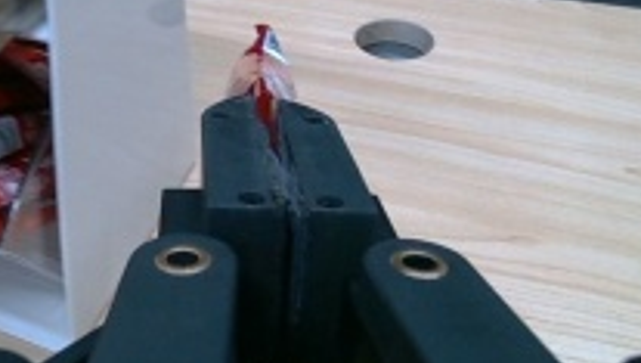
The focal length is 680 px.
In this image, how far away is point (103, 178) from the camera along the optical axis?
247 millimetres

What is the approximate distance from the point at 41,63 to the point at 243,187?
5.83 inches

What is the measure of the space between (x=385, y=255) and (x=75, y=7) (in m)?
0.161

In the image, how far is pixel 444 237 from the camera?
1.045 ft

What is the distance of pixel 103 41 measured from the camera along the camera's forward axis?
0.222 m

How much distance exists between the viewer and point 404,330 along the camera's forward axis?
6.6 cm

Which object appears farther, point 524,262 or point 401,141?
point 401,141

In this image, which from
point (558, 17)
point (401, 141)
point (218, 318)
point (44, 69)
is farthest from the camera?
point (558, 17)

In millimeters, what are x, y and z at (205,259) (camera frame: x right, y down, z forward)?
(-13, 9, 74)

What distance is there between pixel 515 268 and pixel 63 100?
0.666 ft

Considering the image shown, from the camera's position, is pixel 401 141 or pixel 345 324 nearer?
pixel 345 324

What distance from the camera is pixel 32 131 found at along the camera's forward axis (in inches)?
8.66

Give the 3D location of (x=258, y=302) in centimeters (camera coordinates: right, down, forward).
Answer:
(-0.8, 1.5, 8.4)

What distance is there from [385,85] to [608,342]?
0.183m

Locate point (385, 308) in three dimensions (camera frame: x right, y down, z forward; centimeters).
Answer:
(0.6, 1.3, 7.0)

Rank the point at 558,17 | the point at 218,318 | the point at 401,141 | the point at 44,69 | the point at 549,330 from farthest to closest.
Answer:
the point at 558,17, the point at 401,141, the point at 549,330, the point at 44,69, the point at 218,318

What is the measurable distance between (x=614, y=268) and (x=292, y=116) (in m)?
0.240

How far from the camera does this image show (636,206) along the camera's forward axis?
0.340 metres

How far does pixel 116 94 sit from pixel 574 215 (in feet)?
0.710

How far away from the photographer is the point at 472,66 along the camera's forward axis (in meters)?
0.422

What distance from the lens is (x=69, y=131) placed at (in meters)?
0.214

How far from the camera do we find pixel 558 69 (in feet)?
1.384

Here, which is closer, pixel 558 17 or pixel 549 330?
pixel 549 330
